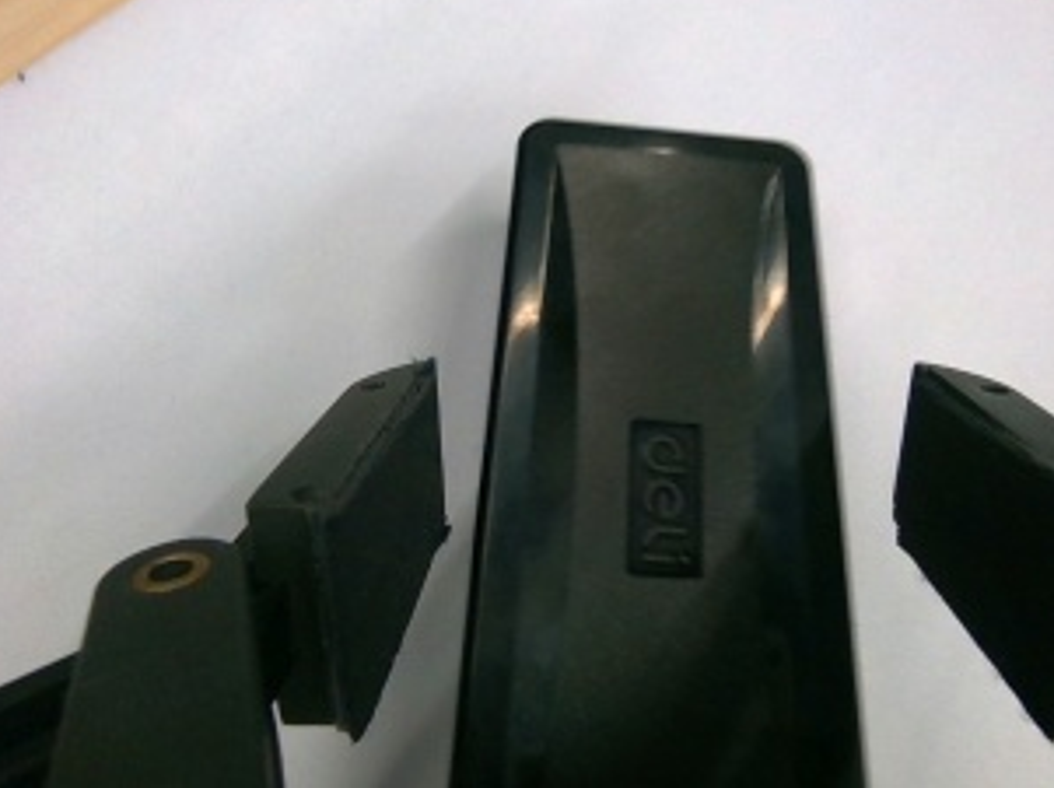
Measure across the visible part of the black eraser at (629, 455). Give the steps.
Actual span ≈ 4.4 cm
Endpoints: (484, 455), (835, 455)
Span in the image = 835 − 484 = 351 px
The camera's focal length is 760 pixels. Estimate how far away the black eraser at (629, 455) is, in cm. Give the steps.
Distance from the camera = focal length × actual span ÷ span in the image = 760 × 4.4 ÷ 351 = 9.5 cm
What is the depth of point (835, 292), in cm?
15.8
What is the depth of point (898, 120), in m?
0.181
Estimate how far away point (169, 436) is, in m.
0.131
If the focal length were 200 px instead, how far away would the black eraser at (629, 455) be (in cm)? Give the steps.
Distance from the camera = focal length × actual span ÷ span in the image = 200 × 4.4 ÷ 351 = 2.5 cm
